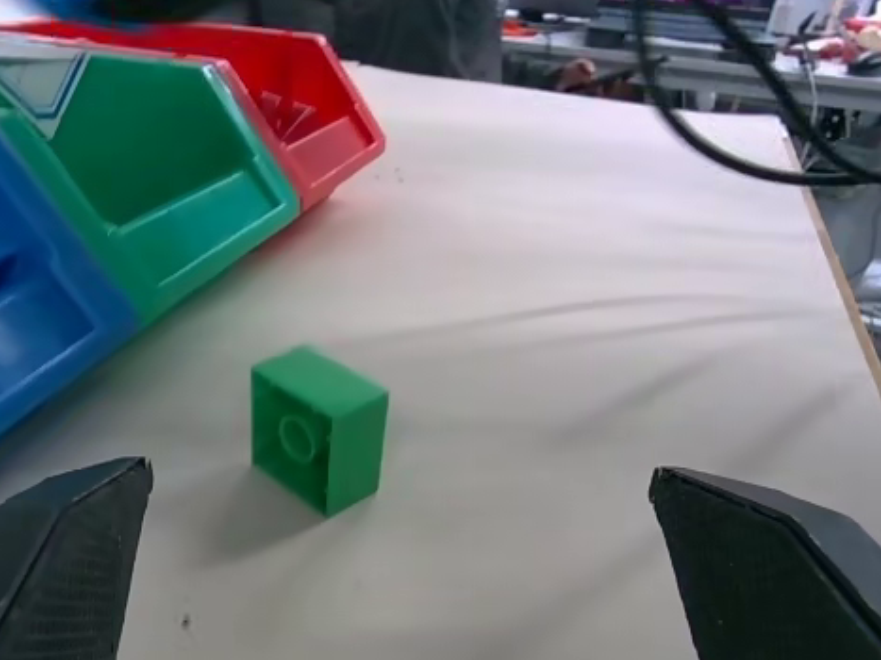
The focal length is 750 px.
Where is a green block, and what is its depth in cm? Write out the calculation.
Position in the image: (317, 430)
Edges: (319, 353), (319, 511)
Apparent size = 511 − 353 = 158 px
Actual size ≈ 4.1 cm
Depth = focal length × actual size ÷ apparent size = 750 × 4.1 ÷ 158 = 19.5 cm
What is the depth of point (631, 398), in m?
0.247
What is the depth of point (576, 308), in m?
0.304
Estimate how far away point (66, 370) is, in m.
0.187
